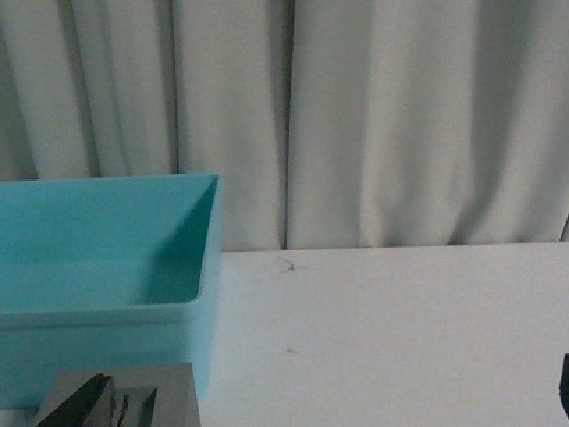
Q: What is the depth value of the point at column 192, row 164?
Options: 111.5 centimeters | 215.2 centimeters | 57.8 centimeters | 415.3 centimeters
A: 57.8 centimeters
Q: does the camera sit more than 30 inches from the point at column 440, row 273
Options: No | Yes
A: No
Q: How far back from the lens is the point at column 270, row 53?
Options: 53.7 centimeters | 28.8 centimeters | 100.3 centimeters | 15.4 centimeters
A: 53.7 centimeters
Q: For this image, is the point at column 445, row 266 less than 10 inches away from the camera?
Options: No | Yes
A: No
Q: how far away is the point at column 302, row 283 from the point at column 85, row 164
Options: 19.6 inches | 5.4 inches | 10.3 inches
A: 10.3 inches
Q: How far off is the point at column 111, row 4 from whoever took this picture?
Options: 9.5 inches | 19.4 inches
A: 19.4 inches
